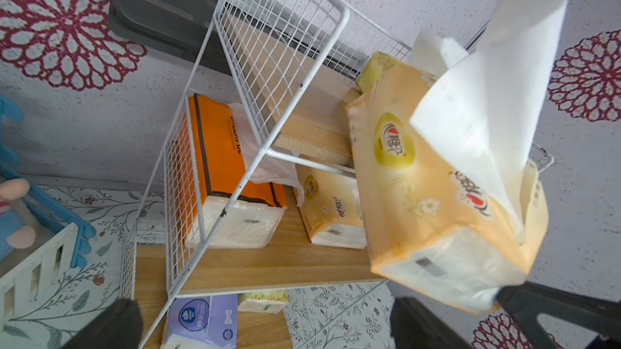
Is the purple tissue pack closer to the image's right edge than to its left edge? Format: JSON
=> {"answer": "no"}
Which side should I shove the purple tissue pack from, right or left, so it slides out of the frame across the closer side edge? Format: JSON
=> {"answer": "right"}
